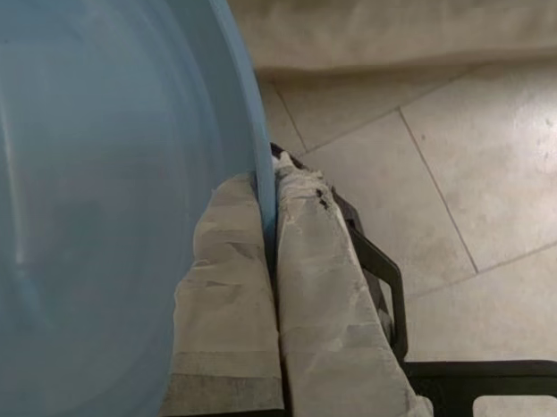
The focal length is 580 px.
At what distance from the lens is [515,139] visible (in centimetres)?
102.5

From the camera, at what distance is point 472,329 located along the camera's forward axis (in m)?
1.07

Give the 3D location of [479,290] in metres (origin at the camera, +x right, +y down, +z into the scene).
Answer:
(0.357, 0.148, 1.058)

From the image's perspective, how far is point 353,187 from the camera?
1.09 metres

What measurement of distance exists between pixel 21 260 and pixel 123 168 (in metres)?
0.05

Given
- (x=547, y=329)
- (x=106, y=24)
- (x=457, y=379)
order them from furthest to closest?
(x=547, y=329)
(x=457, y=379)
(x=106, y=24)

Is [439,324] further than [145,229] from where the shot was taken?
Yes

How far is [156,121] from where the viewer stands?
0.505ft

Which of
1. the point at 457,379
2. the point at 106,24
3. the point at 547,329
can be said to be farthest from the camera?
the point at 547,329

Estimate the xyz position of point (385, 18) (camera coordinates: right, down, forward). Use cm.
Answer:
(10.8, -19.4, 60.0)

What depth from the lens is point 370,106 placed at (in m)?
1.07

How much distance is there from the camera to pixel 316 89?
1084 mm

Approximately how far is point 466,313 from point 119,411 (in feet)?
3.24

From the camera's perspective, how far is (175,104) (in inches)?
5.90

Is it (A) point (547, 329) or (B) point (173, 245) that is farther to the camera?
(A) point (547, 329)

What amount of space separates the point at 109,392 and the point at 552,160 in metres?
1.00

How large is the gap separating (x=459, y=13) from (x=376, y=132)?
48.9 cm

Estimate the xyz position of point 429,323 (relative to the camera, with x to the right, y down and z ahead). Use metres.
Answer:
(0.275, 0.213, 1.082)

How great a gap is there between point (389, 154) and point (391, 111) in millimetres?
79

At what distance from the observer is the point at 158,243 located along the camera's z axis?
0.16 meters

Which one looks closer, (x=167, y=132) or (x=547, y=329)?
(x=167, y=132)

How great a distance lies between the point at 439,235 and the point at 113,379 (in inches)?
37.66

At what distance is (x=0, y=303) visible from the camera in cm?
17.6
